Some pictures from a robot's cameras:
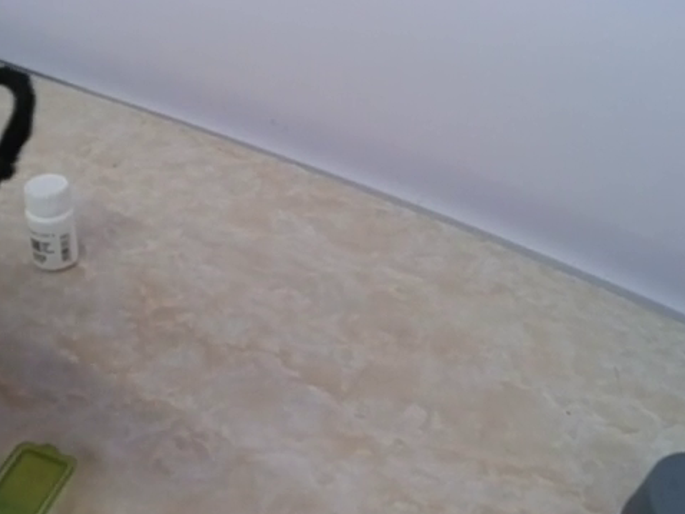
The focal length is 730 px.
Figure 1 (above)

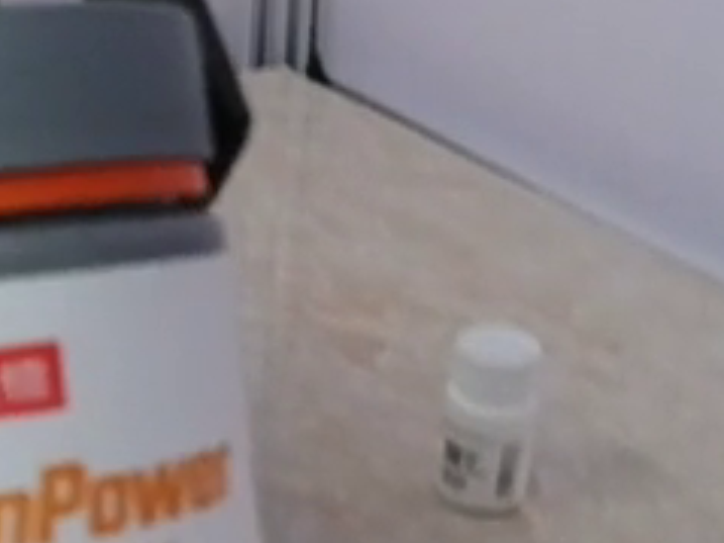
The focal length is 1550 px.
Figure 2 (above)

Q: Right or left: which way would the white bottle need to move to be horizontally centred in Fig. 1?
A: right
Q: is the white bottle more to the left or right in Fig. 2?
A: right
